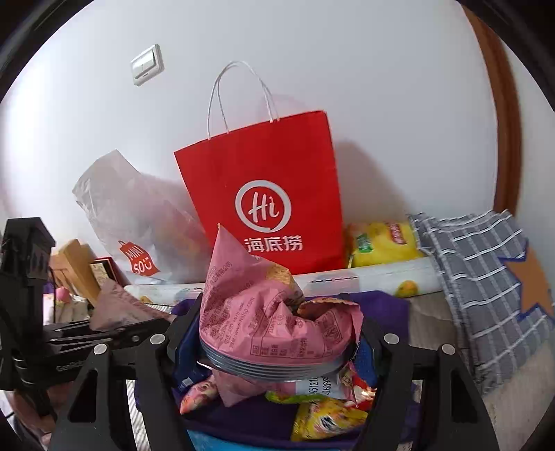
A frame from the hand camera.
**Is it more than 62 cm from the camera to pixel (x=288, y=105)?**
No

